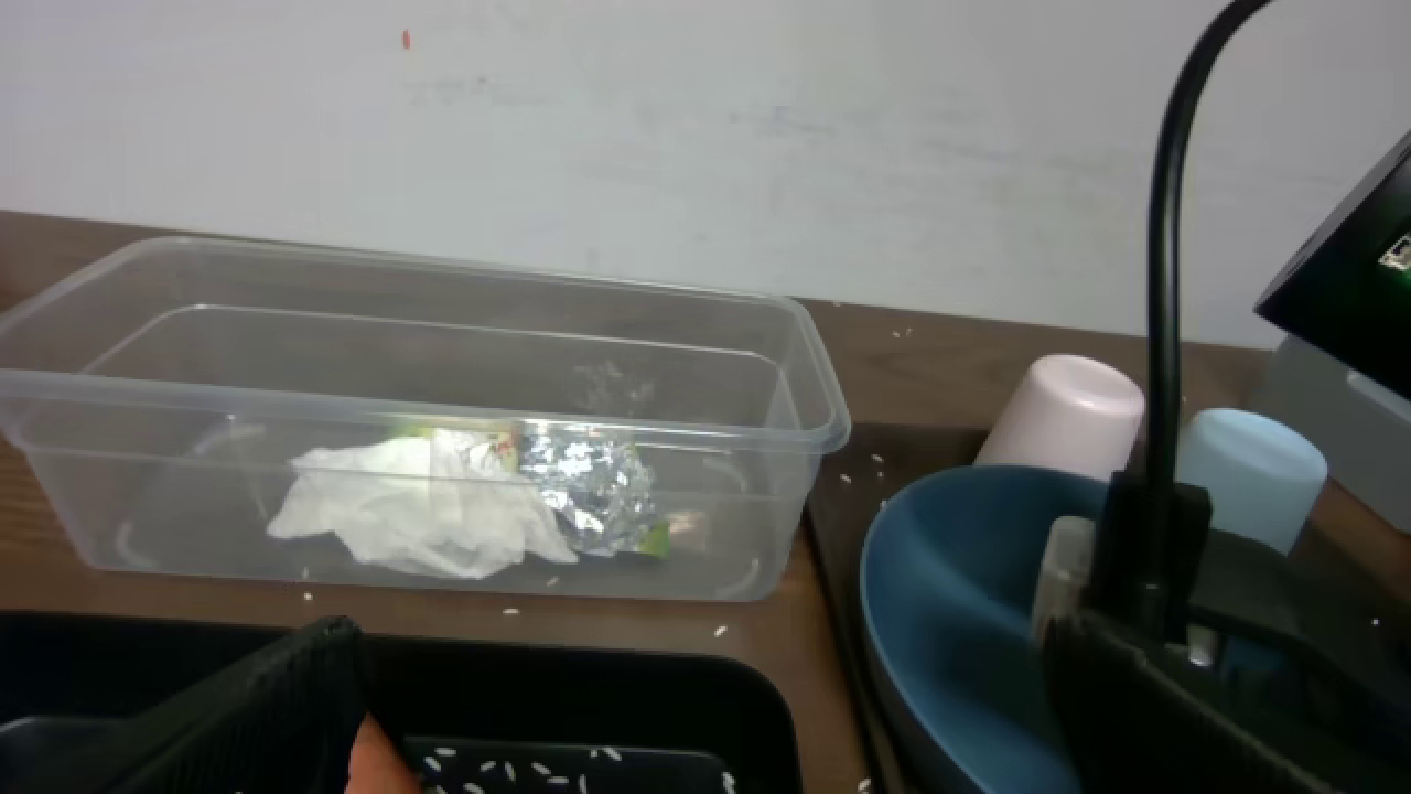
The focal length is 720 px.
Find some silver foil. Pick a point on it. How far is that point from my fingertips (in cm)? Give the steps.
Where the fingertips would meet: at (702, 652), depth ≈ 9.5 cm
Silver foil: at (589, 475), depth ≈ 26.6 cm
Ahead = object depth - fingertip depth = 26.6 - 9.5 = 17.1 cm
Right of the fingertips ≈ -4.4 cm
Down from the fingertips ≈ -0.5 cm
Straight-line distance = √(ahead² + right² + down²) = √(17.1² + (-4.4)² + (-0.5)²) = 17.7 cm
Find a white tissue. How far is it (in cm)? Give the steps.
Position in the image: (419, 499)
Edges: (290, 491), (549, 511)
Size in the image = √((549 - 290)² + (511 - 491)²) = 260 px
True size ≈ 9.4 cm
Distance from the camera = focal length · true size / size in the image = 720 · 9.4 / 260 = 26.0 cm
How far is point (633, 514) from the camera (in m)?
0.281
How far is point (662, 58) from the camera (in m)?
0.512
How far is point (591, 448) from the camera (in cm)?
25.8
